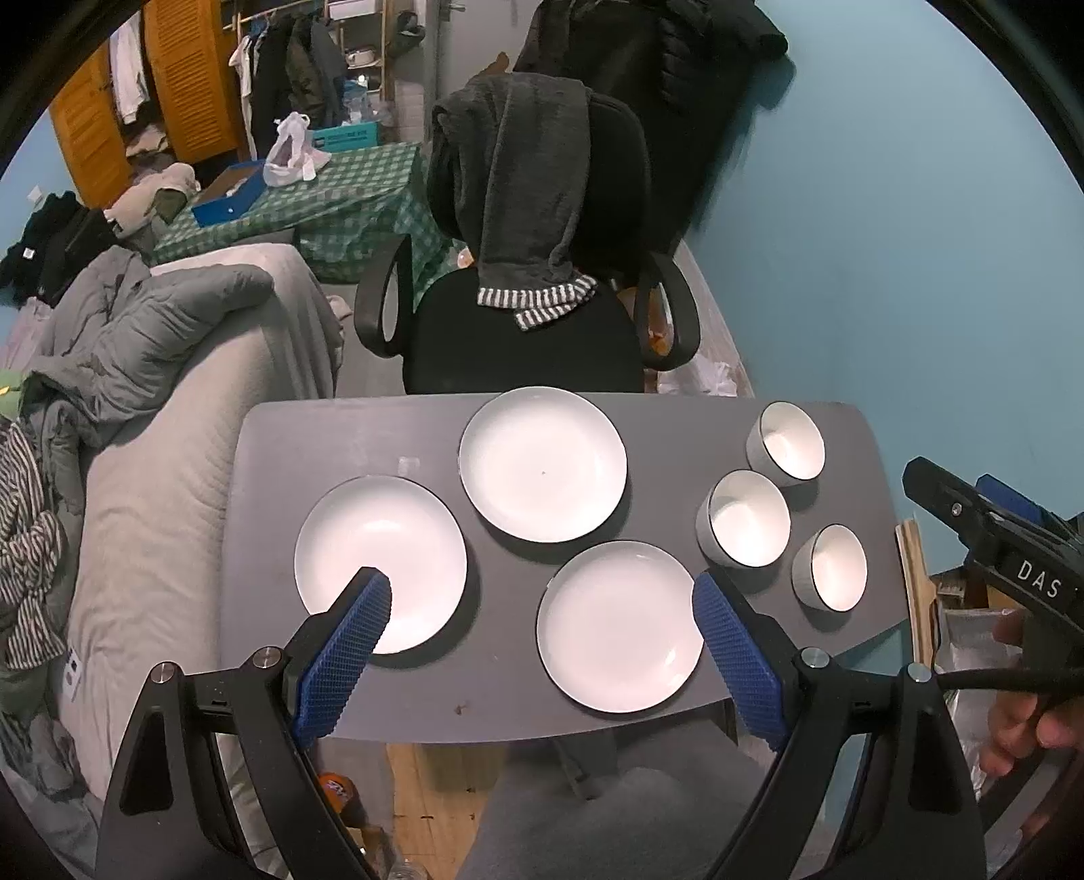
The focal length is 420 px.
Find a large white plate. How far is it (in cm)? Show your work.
Pixel: (543, 466)
Opposite edges: (459, 465), (626, 465)
Apparent span = 626 - 459 = 167 px
Physical span ≈ 16.4 cm
Distance = focal length × physical span / apparent span = 420 × 16.4 / 167 = 41.2 cm
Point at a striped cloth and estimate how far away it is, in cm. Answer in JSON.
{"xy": [536, 306], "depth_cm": 78.5}
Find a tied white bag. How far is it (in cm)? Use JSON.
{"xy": [295, 160], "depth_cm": 103.0}
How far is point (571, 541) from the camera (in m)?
0.406
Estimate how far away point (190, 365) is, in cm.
66.2
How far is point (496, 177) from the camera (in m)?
0.644
